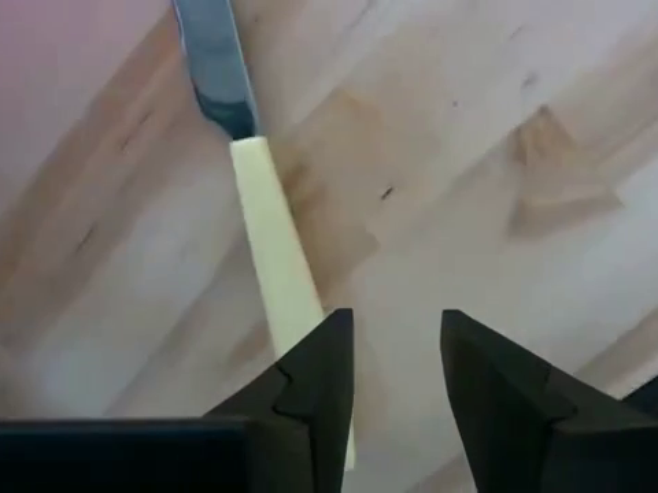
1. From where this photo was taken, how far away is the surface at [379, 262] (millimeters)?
about 141 mm
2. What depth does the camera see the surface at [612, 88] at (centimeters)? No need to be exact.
about 12 cm
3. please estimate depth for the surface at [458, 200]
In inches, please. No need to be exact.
about 5 in
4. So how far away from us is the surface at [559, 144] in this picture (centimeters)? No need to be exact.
about 12 cm
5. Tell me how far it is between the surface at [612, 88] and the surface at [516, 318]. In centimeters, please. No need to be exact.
about 7 cm
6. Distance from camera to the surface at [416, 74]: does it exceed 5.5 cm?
yes
